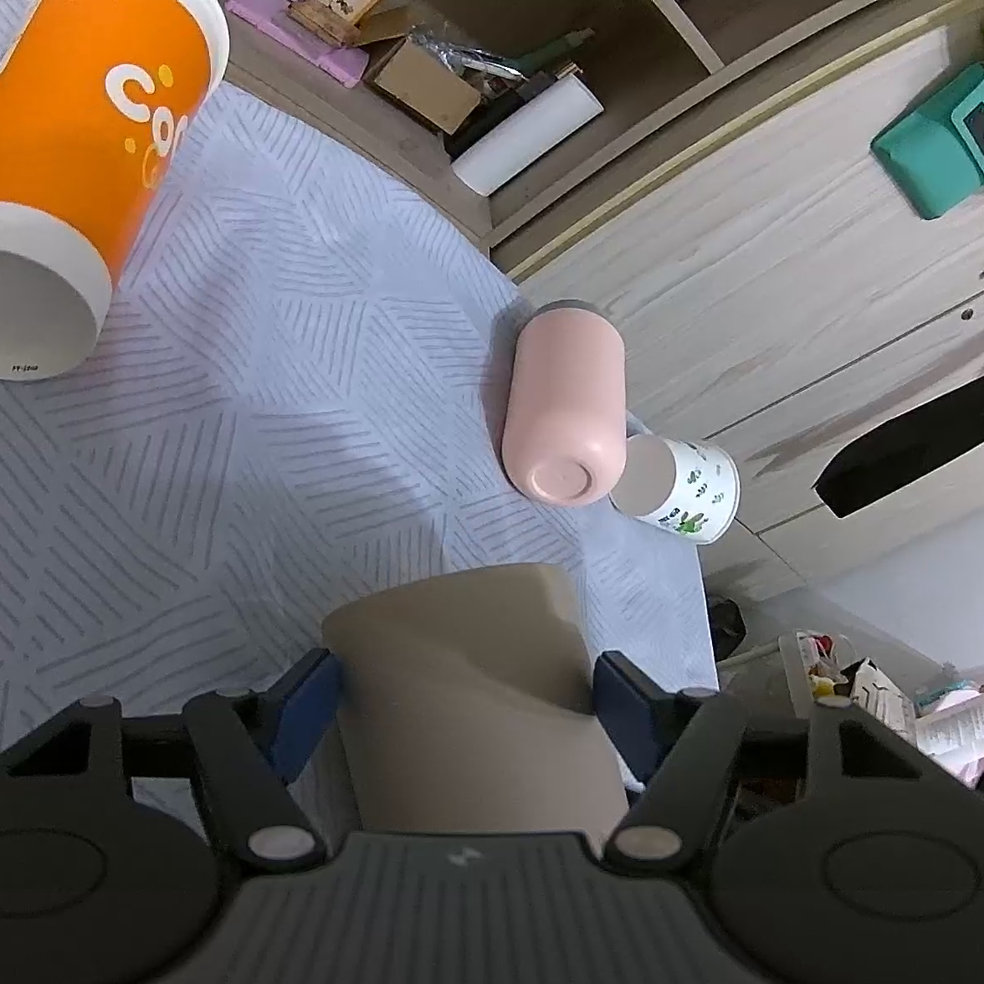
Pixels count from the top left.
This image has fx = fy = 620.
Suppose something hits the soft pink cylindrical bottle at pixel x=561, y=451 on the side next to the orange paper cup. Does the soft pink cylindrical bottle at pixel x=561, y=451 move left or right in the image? right
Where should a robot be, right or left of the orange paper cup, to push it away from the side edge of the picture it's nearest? left
